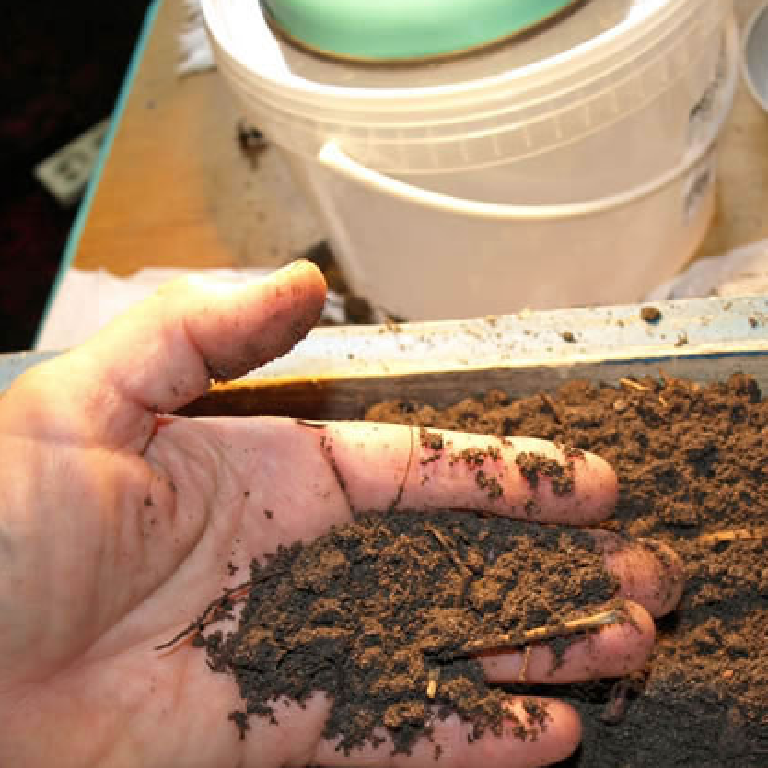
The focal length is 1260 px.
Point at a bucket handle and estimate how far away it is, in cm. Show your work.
Pixel: (527, 212)
Opposite edges: (325, 168), (715, 142)
Size in the image = sqrt((715 - 325)**2 + (168 - 142)**2) = 391 px
Actual size ~ 13.3 cm
Depth = focal length * actual size / size in the image = 1260 * 13.3 / 391 = 42.9 cm
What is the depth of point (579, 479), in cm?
36.6
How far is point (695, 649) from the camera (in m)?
0.366
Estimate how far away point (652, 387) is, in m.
0.406
